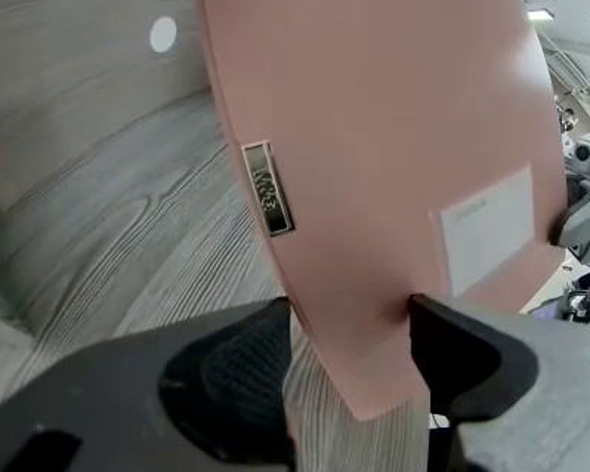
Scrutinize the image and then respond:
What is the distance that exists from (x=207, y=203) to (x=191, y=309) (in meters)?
0.11

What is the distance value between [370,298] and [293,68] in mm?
100

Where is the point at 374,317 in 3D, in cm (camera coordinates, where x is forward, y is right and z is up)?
(9.8, 3.5, -3.9)

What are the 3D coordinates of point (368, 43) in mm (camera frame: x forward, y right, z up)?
(67, 27, 79)

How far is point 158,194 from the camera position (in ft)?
0.77

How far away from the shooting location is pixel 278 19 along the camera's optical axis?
60mm

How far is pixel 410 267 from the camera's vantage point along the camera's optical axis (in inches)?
3.65

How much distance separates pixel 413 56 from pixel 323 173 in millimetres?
70

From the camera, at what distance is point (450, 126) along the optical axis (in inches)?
3.08

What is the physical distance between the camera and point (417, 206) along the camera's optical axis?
0.286ft

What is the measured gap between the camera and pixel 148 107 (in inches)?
12.25

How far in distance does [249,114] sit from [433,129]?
0.260 feet

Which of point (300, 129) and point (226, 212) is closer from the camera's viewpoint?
point (300, 129)

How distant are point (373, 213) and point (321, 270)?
3.1cm

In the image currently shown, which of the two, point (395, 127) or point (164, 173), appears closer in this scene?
point (395, 127)

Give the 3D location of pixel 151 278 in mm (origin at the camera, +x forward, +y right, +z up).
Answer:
(188, -124, -40)

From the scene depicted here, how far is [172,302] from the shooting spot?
183 millimetres

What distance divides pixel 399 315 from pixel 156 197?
0.25m

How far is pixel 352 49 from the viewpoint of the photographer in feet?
0.22

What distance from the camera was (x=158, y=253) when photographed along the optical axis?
200mm

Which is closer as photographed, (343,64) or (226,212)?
(343,64)
